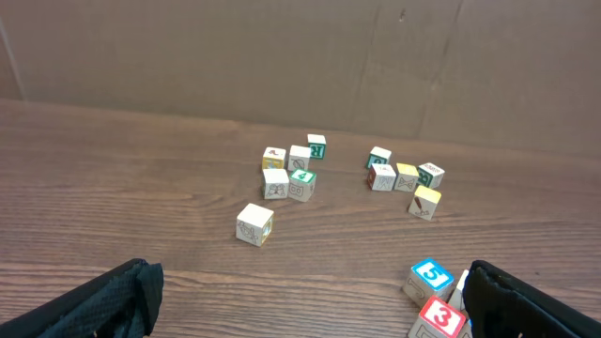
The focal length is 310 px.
Measured only along the gripper's pointing direction, how far away from the fingertips is the cream-white cube at <255, 217>? No need to be exact. Write numbers in words. twenty centimetres
What advance is still needed to bring the fingertips level with the cream cube at <426, 198>? No need to be exact. Write numbers in words. twenty-seven centimetres
What's the lateral misalignment of the cream cube at <426, 198> relative to the jaws? No need to be exact. Write numbers in words. right by sixteen centimetres
Please say if the cream-white cube at <255, 217> is on the left or right of the tool. left
